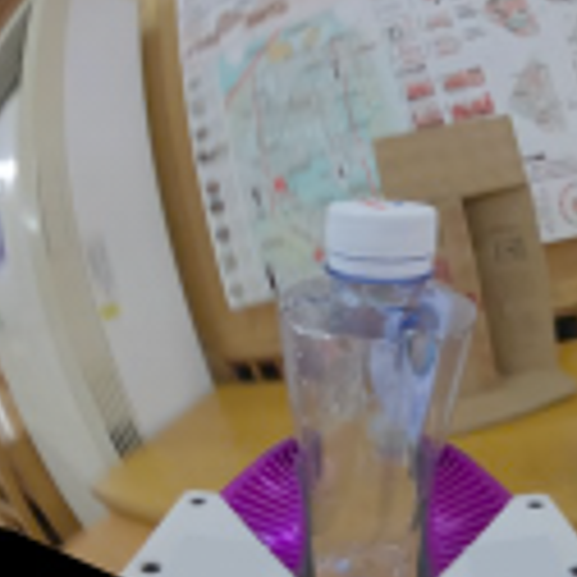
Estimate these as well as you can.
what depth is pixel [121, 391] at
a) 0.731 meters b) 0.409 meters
a
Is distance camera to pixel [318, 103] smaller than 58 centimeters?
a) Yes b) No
b
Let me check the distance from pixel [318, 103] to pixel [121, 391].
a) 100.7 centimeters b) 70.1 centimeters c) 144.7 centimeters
b
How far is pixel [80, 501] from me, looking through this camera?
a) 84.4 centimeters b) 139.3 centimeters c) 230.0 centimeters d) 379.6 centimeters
a
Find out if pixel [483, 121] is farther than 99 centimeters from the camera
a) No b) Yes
a
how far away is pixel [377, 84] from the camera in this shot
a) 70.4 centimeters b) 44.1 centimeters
a
